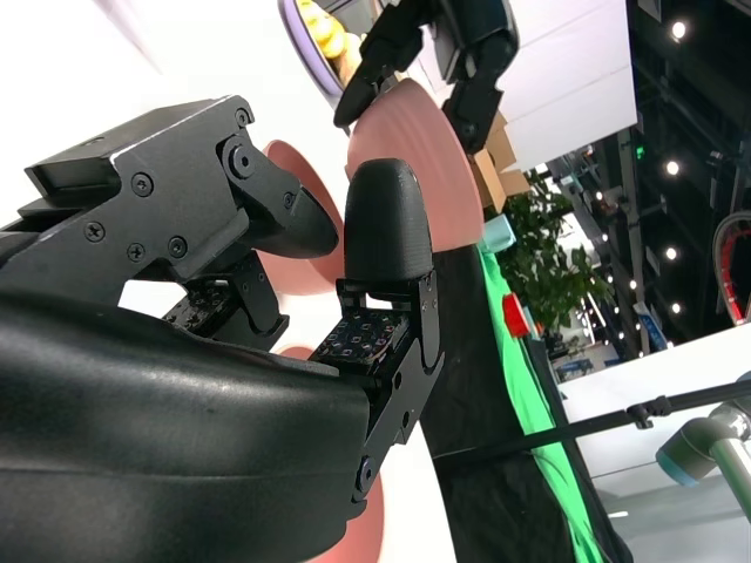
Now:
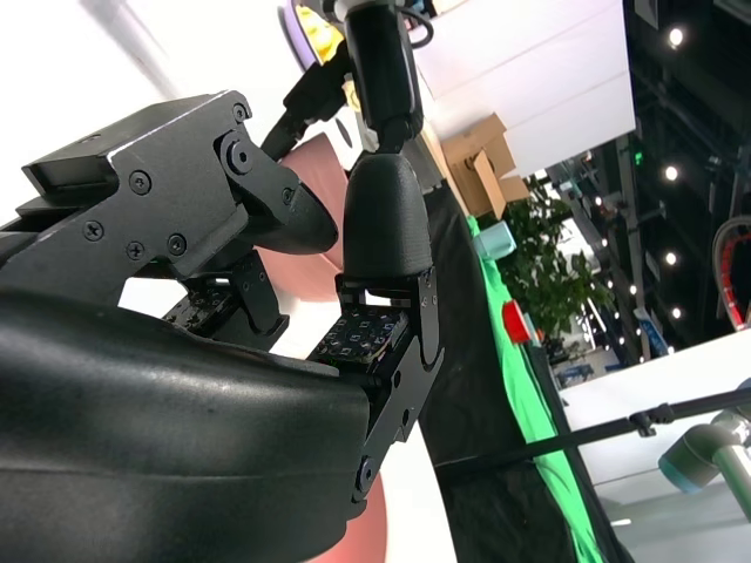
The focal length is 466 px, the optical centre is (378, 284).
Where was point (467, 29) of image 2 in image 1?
hidden
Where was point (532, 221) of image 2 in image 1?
[532, 215]
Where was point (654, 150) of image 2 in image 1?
[655, 145]
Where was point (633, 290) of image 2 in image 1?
[633, 285]
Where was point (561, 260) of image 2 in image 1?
[561, 255]
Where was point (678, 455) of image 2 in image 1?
[676, 448]
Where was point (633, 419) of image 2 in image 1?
[630, 411]
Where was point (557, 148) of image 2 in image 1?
[558, 142]
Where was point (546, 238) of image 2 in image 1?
[546, 233]
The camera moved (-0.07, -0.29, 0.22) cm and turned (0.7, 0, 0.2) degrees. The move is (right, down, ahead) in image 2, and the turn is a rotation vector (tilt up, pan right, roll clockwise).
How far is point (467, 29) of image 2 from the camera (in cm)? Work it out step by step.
In image 1: hidden, so can't triangulate
Depth ≈ 202.3 cm
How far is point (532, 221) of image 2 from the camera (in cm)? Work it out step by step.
In image 1: (532, 215)
Lens distortion: small
Without the rotation = (532, 215) rotated by (-0.7, 0, -0.2) degrees = (532, 220)
Parallax in y = 220 - 221 = -1 px, too small to triangulate
Depth ≈ 349.2 cm
